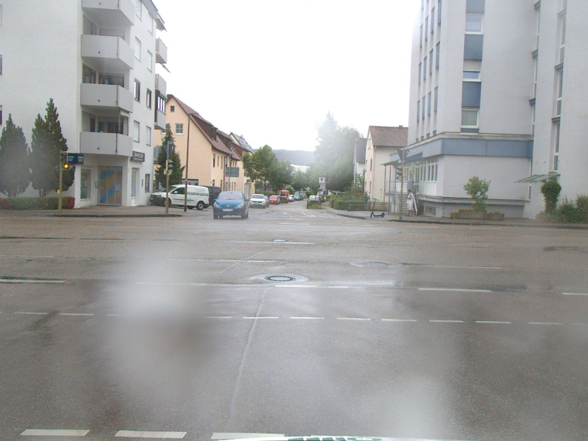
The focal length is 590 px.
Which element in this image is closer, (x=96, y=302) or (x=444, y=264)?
(x=96, y=302)

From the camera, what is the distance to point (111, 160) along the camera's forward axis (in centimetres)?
3959

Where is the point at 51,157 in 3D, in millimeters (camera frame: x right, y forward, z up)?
(-13338, 32828, 3304)

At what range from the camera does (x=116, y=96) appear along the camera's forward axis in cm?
3574

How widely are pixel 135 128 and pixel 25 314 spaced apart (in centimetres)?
3358

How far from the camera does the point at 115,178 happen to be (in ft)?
130

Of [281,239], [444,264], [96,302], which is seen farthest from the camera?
[281,239]

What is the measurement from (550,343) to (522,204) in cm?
3201

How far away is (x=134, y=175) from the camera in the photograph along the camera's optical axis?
43367 millimetres

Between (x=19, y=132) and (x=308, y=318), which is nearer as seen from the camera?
(x=308, y=318)

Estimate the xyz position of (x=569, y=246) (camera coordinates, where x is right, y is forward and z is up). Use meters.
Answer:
(9.62, 20.53, -0.85)

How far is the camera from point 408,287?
40.8 feet

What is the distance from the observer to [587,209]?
29.7 meters

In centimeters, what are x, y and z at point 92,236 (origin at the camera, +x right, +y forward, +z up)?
(-723, 2143, -56)

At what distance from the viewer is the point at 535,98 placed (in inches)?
1403

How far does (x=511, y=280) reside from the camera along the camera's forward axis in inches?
532

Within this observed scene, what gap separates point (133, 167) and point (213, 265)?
2783 cm

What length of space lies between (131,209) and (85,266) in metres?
23.0

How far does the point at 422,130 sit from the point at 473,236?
22.7 meters

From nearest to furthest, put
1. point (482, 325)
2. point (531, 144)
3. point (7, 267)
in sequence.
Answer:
point (482, 325)
point (7, 267)
point (531, 144)

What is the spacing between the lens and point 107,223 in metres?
26.6

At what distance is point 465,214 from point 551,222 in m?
5.15

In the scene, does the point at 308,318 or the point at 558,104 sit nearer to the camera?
the point at 308,318
